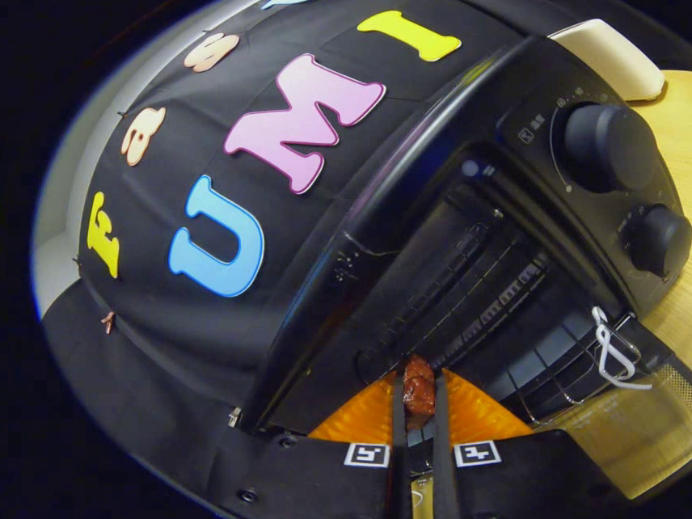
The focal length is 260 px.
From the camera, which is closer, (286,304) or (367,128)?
(367,128)

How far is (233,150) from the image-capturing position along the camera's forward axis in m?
0.63

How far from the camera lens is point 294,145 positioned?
1.987ft

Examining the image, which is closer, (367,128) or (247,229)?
(367,128)

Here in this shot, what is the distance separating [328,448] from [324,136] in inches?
26.20

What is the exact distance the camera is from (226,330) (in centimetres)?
79.2

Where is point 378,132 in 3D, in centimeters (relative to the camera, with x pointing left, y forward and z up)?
(-5.9, 56.3, 34.5)

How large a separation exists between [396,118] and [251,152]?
38.2 cm

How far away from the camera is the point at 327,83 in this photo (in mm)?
536

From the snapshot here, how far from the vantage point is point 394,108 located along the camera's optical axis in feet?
1.76

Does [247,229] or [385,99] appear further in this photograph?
[247,229]

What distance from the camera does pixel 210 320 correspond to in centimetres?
79.1

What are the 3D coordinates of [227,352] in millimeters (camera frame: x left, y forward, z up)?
(436, 811, -351)

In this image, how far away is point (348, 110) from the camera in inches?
21.82

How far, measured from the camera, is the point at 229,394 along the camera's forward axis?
2.832 feet

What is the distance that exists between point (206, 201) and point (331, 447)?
2.589 feet

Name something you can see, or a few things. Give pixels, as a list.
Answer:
- white looped cord (607,347)
- wire rack (481,297)
- black toaster oven (457,168)

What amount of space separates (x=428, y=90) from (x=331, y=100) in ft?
0.79
